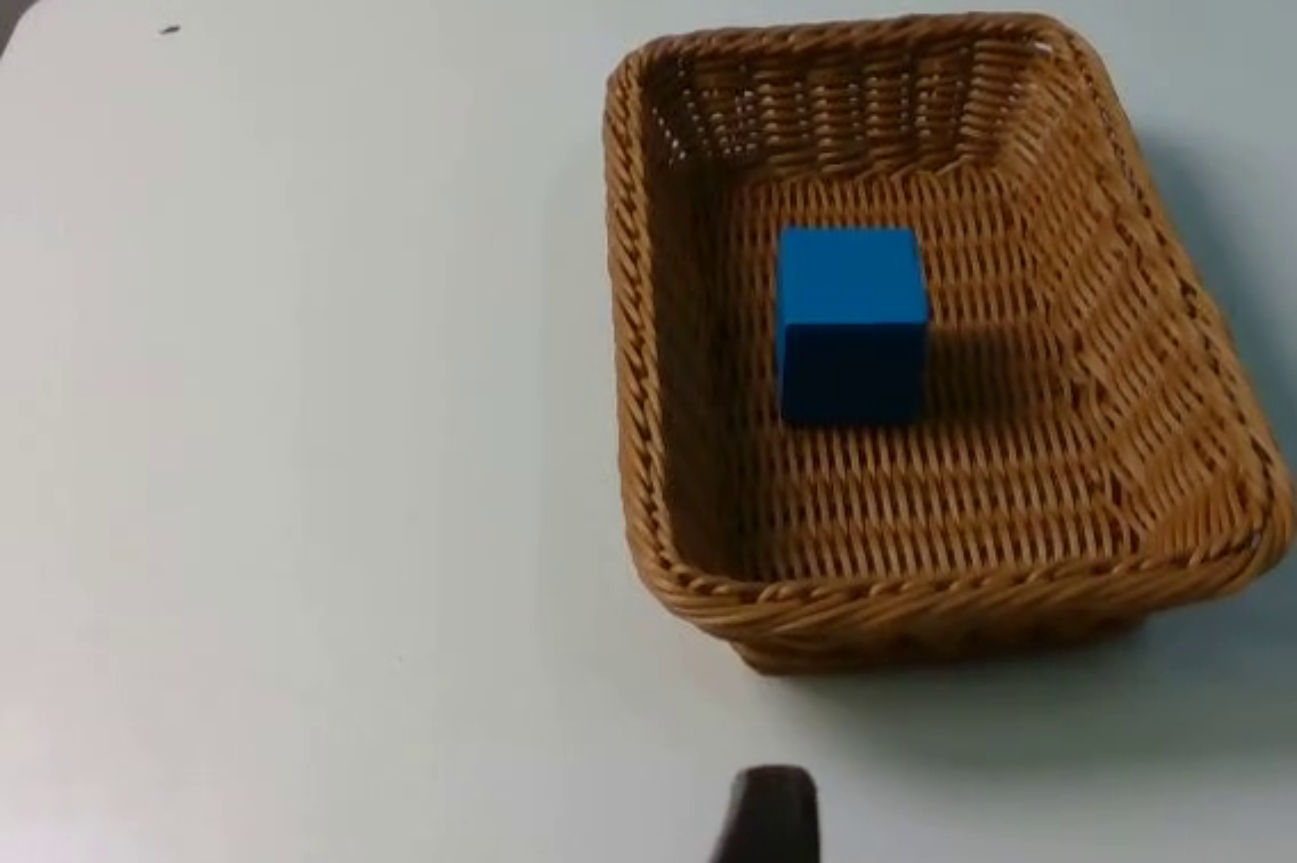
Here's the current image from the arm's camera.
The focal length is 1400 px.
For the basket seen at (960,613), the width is 7.8 inches.
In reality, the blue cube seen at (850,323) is 2.0 inches wide.
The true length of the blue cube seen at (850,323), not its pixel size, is 2.8 inches.
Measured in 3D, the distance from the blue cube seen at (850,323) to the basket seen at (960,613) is 4.7 inches.
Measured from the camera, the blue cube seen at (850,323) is 18.6 inches away.
